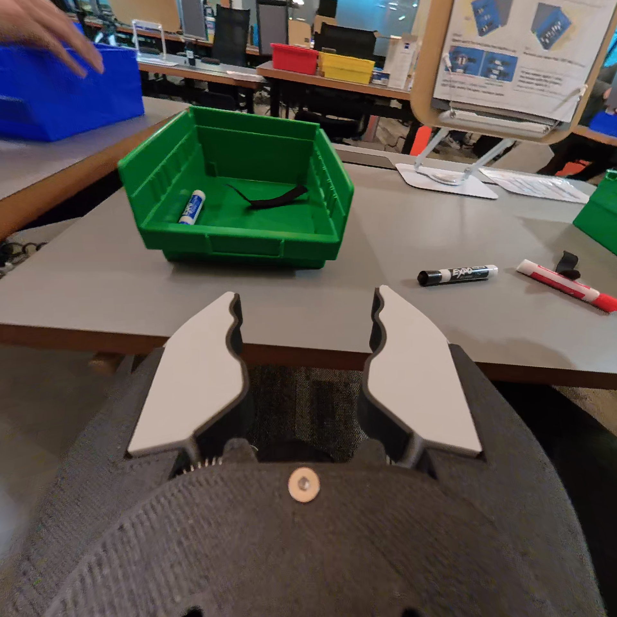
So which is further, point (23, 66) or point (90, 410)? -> point (90, 410)
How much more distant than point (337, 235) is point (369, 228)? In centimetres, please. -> around 13.8 centimeters
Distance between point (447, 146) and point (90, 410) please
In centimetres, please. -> around 563.5 centimeters
